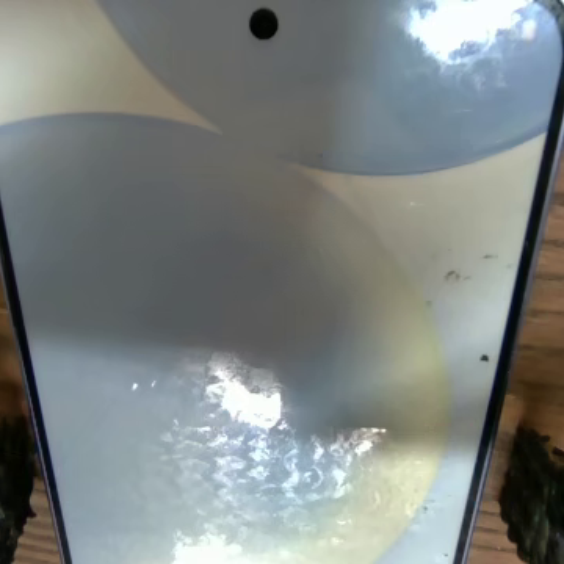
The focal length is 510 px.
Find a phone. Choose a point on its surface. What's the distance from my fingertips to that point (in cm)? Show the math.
Where the fingertips would meet: at (268, 463), depth: about 9.5 cm
Phone: at (270, 162), depth: about 7.4 cm
Forward = object depth - fingertip depth = 7.4 - 9.5 = -2.1 cm
Right of the fingertips: about 0.0 cm
Down from the fingertips: about -5.1 cm
Distance = sqrt(forward^2 + right^2 + down^2) = sqrt((-2.1)^2 + 0.0^2 + (-5.1)^2) = 5.5 cm
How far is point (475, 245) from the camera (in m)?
0.078
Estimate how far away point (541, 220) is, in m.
0.077
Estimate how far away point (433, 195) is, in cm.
7.5
